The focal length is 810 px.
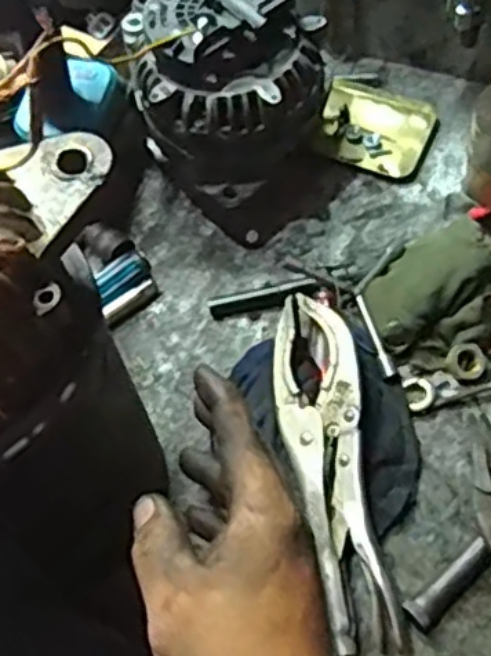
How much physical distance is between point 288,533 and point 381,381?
0.966 feet

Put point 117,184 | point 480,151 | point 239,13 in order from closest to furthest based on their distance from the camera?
point 239,13 < point 480,151 < point 117,184

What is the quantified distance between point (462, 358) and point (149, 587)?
36.7cm

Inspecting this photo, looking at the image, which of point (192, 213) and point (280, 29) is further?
point (192, 213)

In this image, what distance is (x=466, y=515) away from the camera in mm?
594

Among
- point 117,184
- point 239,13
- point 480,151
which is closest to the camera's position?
point 239,13

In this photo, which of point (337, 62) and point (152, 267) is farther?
point (337, 62)

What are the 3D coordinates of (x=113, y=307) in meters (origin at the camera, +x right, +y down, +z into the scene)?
(-0.111, -0.019, 0.689)

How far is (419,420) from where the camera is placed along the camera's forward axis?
62.9 cm

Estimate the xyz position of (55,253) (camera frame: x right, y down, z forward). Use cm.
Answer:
(-8.6, -3.4, 36.8)

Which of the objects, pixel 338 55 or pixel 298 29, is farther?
pixel 338 55

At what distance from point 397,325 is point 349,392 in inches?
3.03

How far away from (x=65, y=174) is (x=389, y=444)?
0.336m

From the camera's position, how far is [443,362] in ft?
2.112

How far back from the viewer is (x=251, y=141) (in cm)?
64.1

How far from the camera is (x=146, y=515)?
1.260ft

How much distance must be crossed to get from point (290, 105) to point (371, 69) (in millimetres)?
226

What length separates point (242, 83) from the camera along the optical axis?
61.0 cm

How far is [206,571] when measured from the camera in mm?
354

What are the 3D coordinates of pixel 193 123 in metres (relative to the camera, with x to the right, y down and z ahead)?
(-0.040, -0.159, 0.615)

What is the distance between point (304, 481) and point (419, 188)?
0.301 meters

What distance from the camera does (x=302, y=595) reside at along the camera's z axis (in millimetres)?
354

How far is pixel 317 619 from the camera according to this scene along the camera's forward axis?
0.361m
